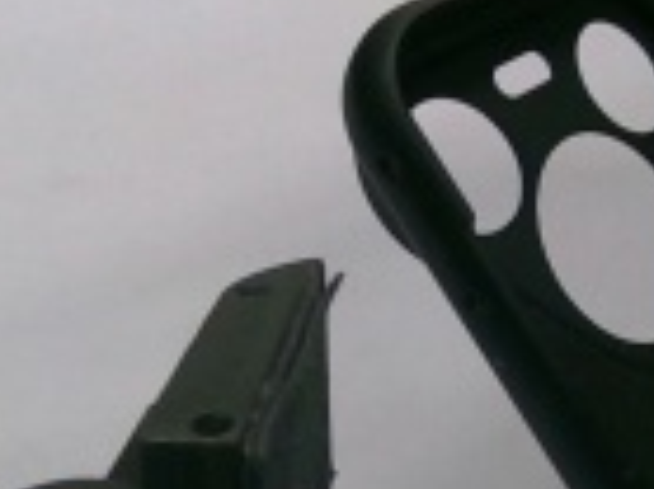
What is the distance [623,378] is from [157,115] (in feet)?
0.705

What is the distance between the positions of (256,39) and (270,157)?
0.216ft

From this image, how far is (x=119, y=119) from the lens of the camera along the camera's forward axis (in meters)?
0.303

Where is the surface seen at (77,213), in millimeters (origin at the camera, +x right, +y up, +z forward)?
(-63, 8, 270)

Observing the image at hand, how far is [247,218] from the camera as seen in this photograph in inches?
10.84

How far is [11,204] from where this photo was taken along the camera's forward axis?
269 mm

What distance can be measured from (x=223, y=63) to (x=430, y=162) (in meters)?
0.234

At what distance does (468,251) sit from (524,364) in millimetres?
14

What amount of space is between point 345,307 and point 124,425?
62mm

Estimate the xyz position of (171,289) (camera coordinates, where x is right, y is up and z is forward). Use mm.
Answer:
(-37, -11, 251)

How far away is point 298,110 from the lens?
31.7 cm

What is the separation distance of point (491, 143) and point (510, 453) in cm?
12.1

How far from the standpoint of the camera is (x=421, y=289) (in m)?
0.260

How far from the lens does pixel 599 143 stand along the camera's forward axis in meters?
0.322

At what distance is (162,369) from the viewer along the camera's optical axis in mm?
232

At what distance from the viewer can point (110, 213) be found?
0.889 feet

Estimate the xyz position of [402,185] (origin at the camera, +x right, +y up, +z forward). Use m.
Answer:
(0.008, 0.006, 0.108)

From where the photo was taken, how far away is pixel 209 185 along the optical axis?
284 millimetres
